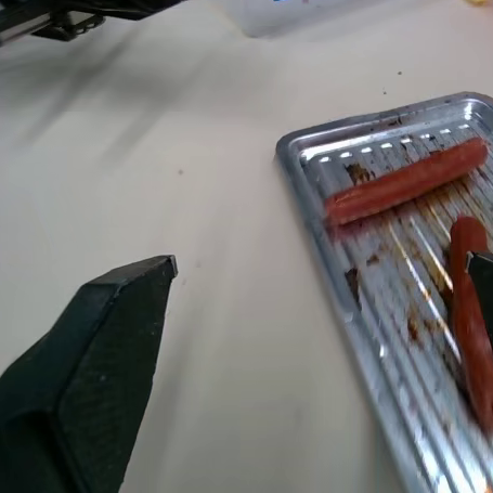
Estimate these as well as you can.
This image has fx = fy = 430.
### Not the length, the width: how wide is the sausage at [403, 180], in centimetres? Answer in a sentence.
The width of the sausage at [403, 180] is 1.7 cm.

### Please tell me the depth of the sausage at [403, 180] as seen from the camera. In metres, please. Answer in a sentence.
From the viewpoint of this photo, the sausage at [403, 180] is 0.215 m away.

